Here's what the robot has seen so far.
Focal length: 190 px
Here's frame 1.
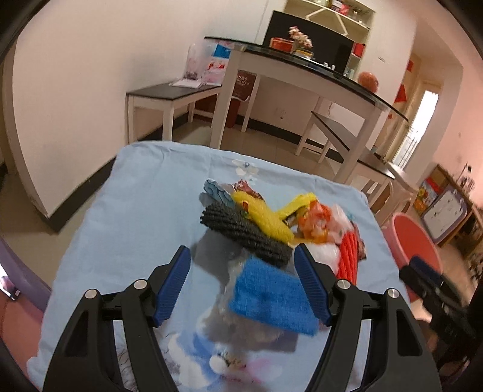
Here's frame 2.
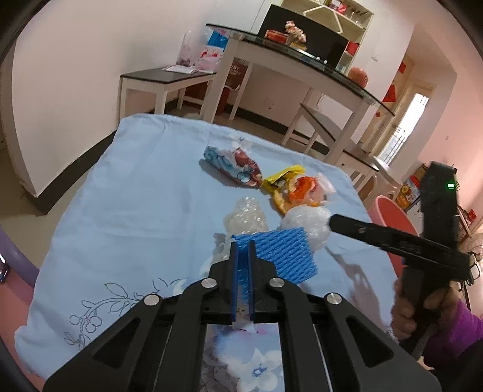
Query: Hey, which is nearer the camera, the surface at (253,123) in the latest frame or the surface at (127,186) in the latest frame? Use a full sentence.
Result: Of the two, the surface at (253,123) in the latest frame and the surface at (127,186) in the latest frame, the one nearest the camera is the surface at (127,186) in the latest frame.
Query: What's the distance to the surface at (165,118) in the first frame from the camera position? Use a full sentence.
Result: From the lens, the surface at (165,118) in the first frame is about 80.8 cm away.
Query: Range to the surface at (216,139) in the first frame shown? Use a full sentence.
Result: The image puts the surface at (216,139) in the first frame shown at a depth of 78.2 cm.
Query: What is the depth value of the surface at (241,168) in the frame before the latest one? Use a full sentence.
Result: The range from the camera to the surface at (241,168) in the frame before the latest one is 33.2 cm.
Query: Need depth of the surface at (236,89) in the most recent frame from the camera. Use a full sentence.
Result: The camera's distance to the surface at (236,89) in the most recent frame comes out to 154.9 cm.
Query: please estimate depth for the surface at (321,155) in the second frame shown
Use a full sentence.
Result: The camera sees the surface at (321,155) in the second frame shown at a depth of 195.1 cm.
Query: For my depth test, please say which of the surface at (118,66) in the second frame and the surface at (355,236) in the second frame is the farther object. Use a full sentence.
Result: In terms of distance to the camera, between the surface at (118,66) in the second frame and the surface at (355,236) in the second frame the larger belongs to the surface at (118,66) in the second frame.
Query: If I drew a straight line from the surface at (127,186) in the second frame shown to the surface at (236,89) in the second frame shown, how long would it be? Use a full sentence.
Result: The vector from the surface at (127,186) in the second frame shown to the surface at (236,89) in the second frame shown has a length of 169.8 cm.
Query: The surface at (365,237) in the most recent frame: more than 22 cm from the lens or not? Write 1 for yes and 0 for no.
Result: 0
